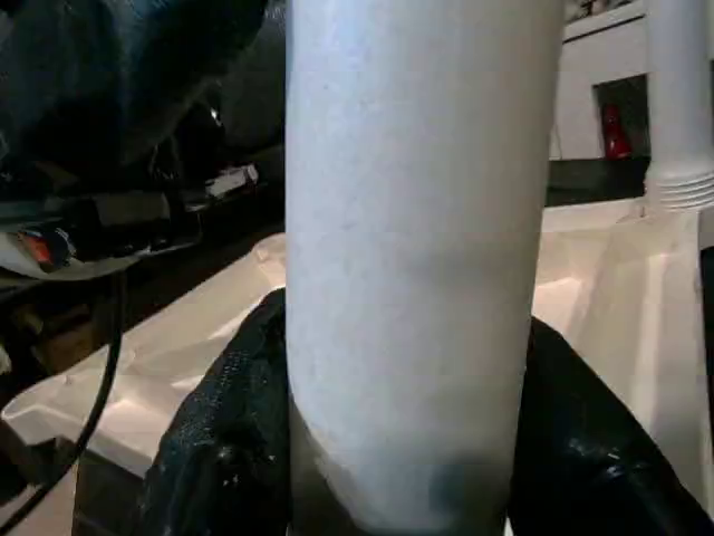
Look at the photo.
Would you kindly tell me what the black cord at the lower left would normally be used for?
Carrying power or signals
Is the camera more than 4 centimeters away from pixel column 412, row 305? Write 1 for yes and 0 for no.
1
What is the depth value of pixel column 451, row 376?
about 6.4 centimeters
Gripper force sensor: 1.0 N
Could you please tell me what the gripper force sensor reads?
1.0 N
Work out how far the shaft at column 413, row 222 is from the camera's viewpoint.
about 5.9 centimeters
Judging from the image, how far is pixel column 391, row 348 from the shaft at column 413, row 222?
about 1.8 centimeters
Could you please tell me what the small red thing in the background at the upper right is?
I can't say for sure; it is a small, blurry, upright red object in front of a dark area.
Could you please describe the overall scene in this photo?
A thick, pale cylindrical tube fills the middle of the view, with dark, shiny gripper fingers on either side of it. Behind it is a cream-coloured molded plastic piece with a ribbed upright post at the right. The left side is dim and cluttered, with a dark cable hanging down.
